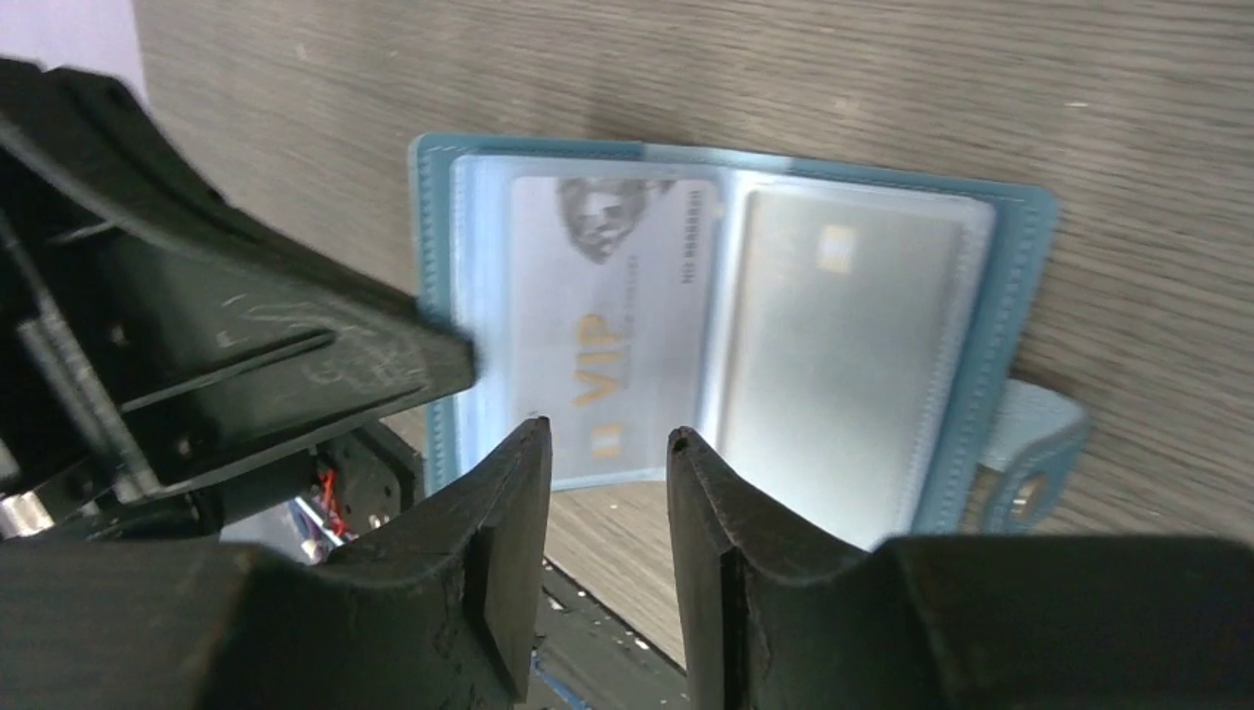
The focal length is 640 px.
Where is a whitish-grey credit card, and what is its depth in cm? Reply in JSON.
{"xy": [611, 237], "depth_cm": 16.4}
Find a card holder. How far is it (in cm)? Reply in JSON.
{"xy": [768, 299], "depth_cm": 17.0}
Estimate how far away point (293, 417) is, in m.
0.16
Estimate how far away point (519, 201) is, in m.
0.15
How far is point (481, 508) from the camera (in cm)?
9.3
